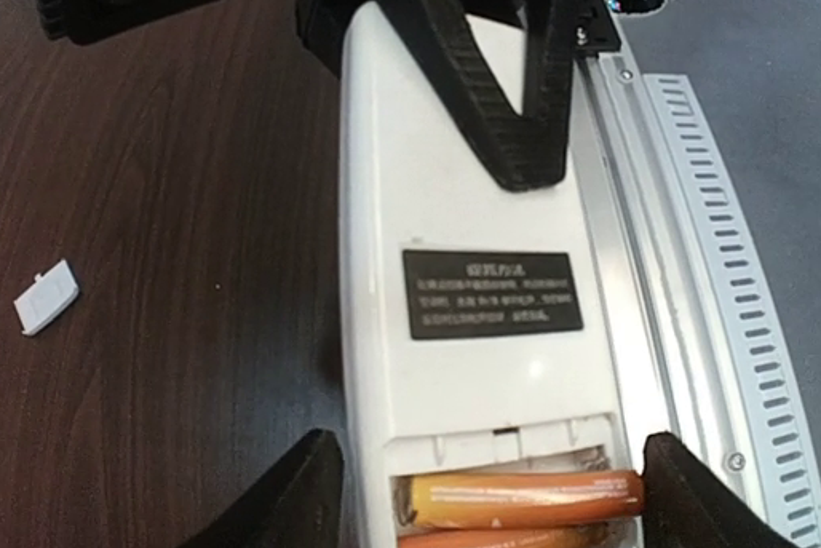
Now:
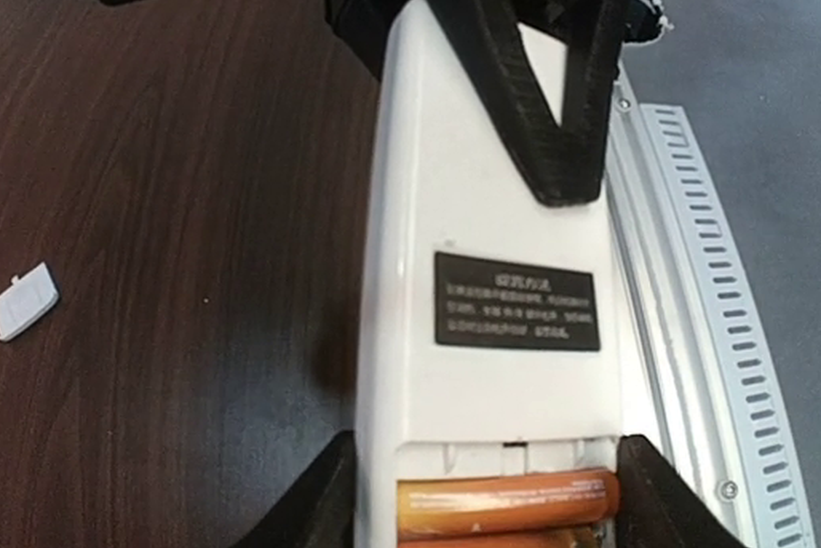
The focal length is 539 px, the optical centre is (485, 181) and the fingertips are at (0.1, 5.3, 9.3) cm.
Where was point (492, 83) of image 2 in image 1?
[446, 77]
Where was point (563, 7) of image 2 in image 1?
out of view
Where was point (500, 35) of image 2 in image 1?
[448, 30]
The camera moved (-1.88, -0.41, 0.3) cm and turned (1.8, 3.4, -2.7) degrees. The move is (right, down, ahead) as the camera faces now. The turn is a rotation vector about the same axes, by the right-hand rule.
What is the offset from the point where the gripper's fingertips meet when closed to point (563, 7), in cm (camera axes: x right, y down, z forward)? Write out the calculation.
Same point in image 1: out of view, so can't triangulate
Depth: about 13.5 cm
Right of the camera: about 2.0 cm
Down from the camera: about -4.6 cm
From the fingertips = (right, down, depth) - fingertips = (2.0, -4.6, 13.5) - (0.1, 5.3, 9.3) = (1.9, -9.9, 4.2) cm
Between the fingers? no
